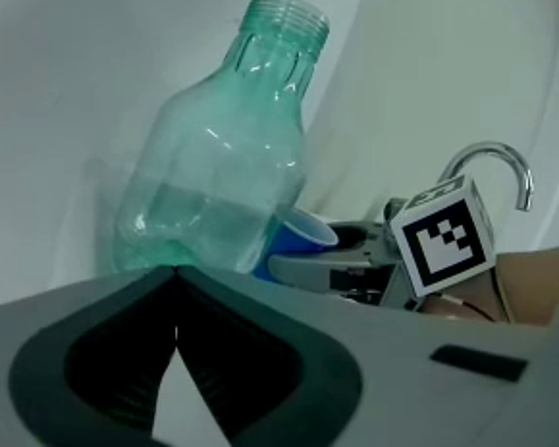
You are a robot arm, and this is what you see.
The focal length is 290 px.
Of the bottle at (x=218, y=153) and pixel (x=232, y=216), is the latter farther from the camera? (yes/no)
yes

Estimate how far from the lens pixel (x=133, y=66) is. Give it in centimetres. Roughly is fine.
That's 24cm.

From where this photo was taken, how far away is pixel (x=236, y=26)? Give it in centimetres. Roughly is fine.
Pixel (x=236, y=26) sits about 27cm away.

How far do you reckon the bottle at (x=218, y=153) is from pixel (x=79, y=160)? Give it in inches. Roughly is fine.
approx 8in

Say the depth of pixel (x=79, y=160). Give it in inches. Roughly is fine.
10in.

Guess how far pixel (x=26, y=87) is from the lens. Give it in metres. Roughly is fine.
0.20m from the camera.

